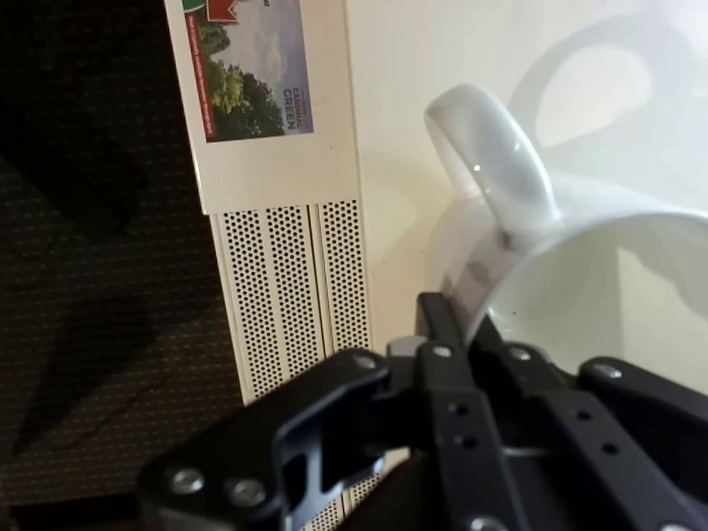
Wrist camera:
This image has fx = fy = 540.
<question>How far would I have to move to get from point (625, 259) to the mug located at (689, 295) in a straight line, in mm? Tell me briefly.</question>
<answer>~27 millimeters</answer>
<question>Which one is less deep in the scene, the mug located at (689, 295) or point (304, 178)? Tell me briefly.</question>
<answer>The nearer one is the mug located at (689, 295).</answer>
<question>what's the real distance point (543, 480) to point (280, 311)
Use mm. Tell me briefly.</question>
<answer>approx 363 millimeters</answer>
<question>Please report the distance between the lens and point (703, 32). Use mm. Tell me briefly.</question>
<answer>About 209 millimeters.</answer>
